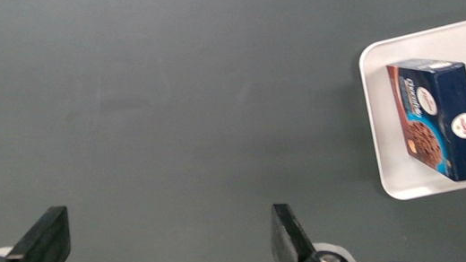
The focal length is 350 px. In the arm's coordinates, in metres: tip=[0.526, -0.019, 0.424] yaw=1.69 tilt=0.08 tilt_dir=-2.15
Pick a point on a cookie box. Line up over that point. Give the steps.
Cookie box: at (439, 117)
Going straight down, the gripper lands at: (199, 96)
Gap right in the picture ~ 0.317 m
Gap up in the picture ~ -0.016 m
Picture right, in the arm's axes = (cos(yaw), sin(yaw)) = (cos(1.69), sin(1.69)) = (-0.119, 0.993)
Picture up, in the arm's axes = (-sin(yaw), cos(yaw)) = (-0.993, -0.119)
Move = gap right * picture right + gap up * picture up = 0.317 * (-0.119, 0.993) + (-0.016) * (-0.993, -0.119) = (-0.022, 0.317) m
Goal = tip + move = (0.526, -0.019) + (-0.022, 0.317) = (0.504, 0.298) m
Length of the move = sqrt((-0.022)**2 + 0.317**2) = 0.318 m
Lined up to begin with (within 0.02 m)? 0.318 >= 0.02, so no
